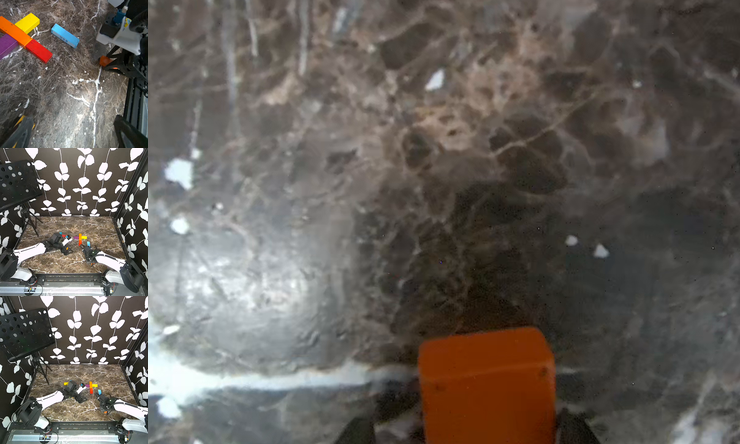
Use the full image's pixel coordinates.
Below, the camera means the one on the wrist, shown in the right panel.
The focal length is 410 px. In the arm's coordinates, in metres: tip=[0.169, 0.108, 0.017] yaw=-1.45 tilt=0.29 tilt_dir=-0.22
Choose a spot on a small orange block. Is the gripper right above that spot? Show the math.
Small orange block: at (488, 396)
Going straight down, the gripper lands at: (464, 435)
Offset right in the image ≈ 0.005 m
Offset up in the image ≈ 0.013 m
Image right, in the arm's axes = (cos(yaw), sin(yaw)) = (cos(-1.45), sin(-1.45)) = (0.121, -0.993)
Image up, in the arm's axes = (-sin(yaw), cos(yaw)) = (0.993, 0.121)
Move = offset right × image right + offset up × image up = 0.005 × (0.121, -0.993) + 0.013 × (0.993, 0.121) = (0.014, -0.003) m
New position = tip + move = (0.169, 0.108) + (0.014, -0.003) = (0.183, 0.105) m
Length of the move = √(0.014² + (-0.003)²) = 0.014 m
Lined up (within 0.02 m)? 0.014 < 0.02, so yes
